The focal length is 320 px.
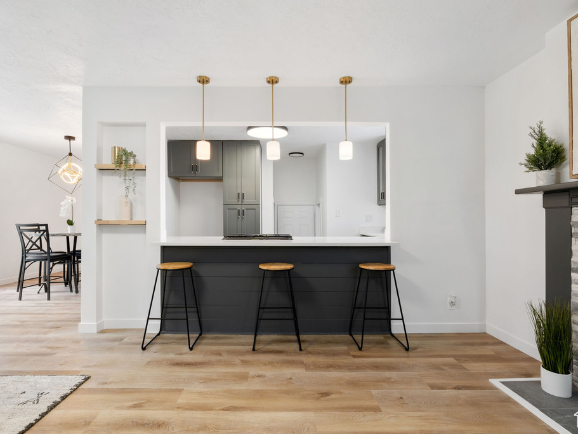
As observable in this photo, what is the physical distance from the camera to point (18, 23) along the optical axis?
209 cm

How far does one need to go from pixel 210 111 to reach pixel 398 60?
1760 millimetres

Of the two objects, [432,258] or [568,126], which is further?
[432,258]

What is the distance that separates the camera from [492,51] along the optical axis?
256cm

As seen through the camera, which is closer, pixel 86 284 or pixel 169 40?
pixel 169 40

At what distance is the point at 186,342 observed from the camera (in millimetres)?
2915

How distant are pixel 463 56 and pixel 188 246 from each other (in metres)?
2.91

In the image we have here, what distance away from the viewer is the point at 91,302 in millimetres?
3099

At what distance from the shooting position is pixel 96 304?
3.10 m

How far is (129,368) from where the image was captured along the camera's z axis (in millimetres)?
2367

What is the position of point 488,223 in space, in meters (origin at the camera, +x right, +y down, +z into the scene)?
(1.94, 0.06, 3.18)

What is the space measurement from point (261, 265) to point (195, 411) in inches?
49.0

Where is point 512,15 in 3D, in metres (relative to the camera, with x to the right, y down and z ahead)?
(1.44, -1.30, 2.13)

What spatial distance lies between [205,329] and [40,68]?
2.78m

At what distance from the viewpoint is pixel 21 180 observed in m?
5.67

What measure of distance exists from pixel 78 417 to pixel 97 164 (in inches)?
89.0

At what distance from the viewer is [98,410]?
184 centimetres

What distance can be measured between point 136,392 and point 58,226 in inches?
241

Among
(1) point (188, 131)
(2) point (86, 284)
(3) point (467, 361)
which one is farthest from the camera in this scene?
(1) point (188, 131)

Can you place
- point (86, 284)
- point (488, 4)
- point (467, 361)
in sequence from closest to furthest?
1. point (488, 4)
2. point (467, 361)
3. point (86, 284)

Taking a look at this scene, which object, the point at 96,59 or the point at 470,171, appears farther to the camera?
the point at 470,171

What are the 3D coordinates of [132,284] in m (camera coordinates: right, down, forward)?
(-1.60, 0.69, 3.20)

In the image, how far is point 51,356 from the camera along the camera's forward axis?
2542mm
